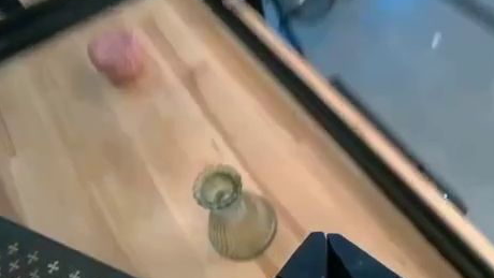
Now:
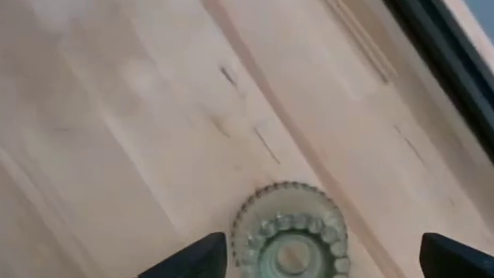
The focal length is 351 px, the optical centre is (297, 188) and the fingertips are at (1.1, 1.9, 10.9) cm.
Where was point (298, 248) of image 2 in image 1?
[223, 184]
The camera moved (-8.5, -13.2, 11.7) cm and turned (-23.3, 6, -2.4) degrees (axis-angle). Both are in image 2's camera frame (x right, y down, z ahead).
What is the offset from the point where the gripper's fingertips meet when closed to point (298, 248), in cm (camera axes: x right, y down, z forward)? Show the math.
Same point in image 1: (223, 184)
Lens distortion: small
Without the rotation = (223, 184) rotated by (23.3, -6, 2.4) degrees = (177, 25)
Disparity in y = 25 − 248 = -223 px
Pixels from centre = 25 − 188 = -163 px
Depth = (focal length × move down − pixels from centre × move ahead) ÷ disparity = (351 × (-13.2) − (-163) × 11.7) ÷ (-223) = (-4633.2 − (-1907.1)) ÷ (-223) = -2726.1 ÷ (-223) = 12.2 cm
Right of the camera = (x − centre x) × depth ÷ focal length = (298 − 297) × 12.2 ÷ 351 = 0.0 cm
Down from the camera = (y − centre y) × depth ÷ focal length = (248 − 188) × 12.2 ÷ 351 = 2.1 cm
From the fingertips = (right, down, depth) − fingertips = (0.0, 2.1, 12.2) − (1.1, 1.9, 10.9) = (-1.1, 0.2, 1.3) cm
Between the fingers? maybe
